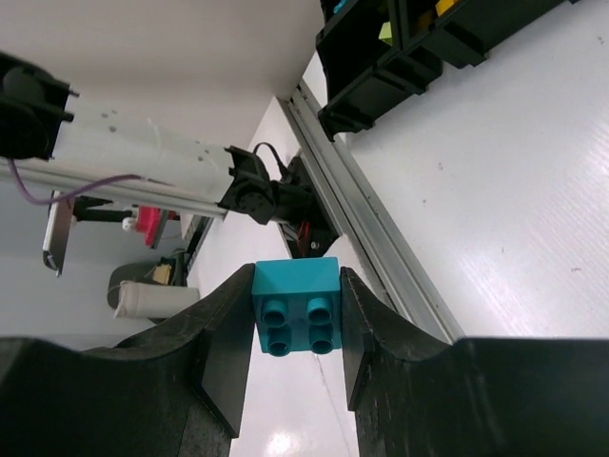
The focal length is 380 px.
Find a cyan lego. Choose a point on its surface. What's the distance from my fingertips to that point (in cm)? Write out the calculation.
Where the fingertips would meet: at (298, 273), depth ≈ 14.9 cm
Cyan lego: at (297, 308), depth ≈ 13.2 cm
Forward = object depth - fingertip depth = 13.2 - 14.9 = -1.7 cm
Right of the fingertips ≈ 0.0 cm
Down from the fingertips ≈ 1.0 cm
Total distance = √(forward² + right² + down²) = √((-1.7)² + 0.0² + 1.0²) = 2.0 cm
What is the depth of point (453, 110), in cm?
39.1
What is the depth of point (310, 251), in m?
0.55
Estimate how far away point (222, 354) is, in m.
0.09
